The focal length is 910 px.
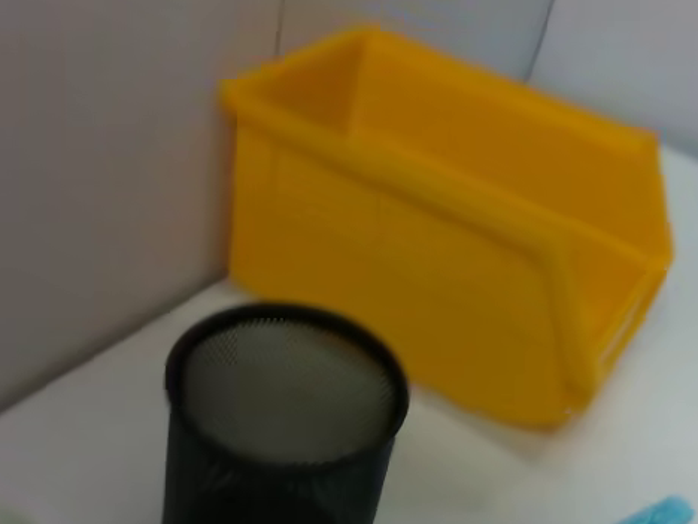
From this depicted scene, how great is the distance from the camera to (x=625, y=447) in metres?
0.461

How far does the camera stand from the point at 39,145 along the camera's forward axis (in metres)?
0.370

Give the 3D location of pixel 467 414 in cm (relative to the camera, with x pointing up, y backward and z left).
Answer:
(-7.8, -46.2, -6.1)

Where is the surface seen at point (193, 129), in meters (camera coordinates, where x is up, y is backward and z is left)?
(0.065, -0.450, 0.076)

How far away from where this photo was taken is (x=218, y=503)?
0.291 metres

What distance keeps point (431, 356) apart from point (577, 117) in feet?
0.508

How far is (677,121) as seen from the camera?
31.31 inches

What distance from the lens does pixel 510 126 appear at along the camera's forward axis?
1.686 ft

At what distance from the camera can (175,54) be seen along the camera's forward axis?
415mm

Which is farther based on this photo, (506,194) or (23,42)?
(506,194)

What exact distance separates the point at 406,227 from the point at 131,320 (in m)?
0.155

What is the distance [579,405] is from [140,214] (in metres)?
0.228

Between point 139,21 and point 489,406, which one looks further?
point 489,406

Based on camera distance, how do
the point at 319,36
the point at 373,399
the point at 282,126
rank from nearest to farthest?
the point at 373,399 → the point at 282,126 → the point at 319,36

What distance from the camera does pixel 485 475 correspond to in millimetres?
428

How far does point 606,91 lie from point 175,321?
0.499 meters

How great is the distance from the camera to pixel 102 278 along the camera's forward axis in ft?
1.443

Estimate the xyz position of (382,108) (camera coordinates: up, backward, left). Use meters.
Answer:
(0.093, -0.554, -0.020)

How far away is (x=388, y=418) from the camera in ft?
1.030

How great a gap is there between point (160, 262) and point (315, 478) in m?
0.224

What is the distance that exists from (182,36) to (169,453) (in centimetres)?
19.7

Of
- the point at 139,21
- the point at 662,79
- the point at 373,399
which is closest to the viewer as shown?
the point at 373,399

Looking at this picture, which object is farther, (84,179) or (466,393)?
(466,393)
